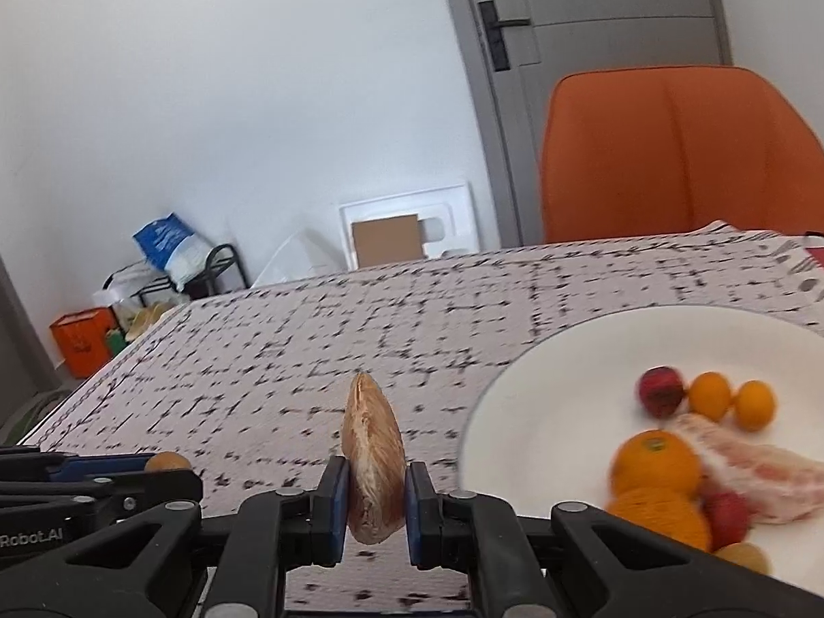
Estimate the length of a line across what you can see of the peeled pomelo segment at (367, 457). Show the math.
True span ≈ 1.5 cm
Edges: (347, 460), (405, 454)
Apparent span = √((405 − 347)² + (460 − 454)²) = 58 px
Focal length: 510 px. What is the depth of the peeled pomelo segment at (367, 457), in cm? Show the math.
Depth = focal length × true span / apparent span = 510 × 1.5 / 58 = 13.2 cm
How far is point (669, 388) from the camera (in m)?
0.214
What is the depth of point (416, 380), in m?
0.314
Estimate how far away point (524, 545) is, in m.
0.076
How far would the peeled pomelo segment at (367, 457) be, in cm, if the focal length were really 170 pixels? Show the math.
Depth = focal length × true span / apparent span = 170 × 1.5 / 58 = 4.4 cm
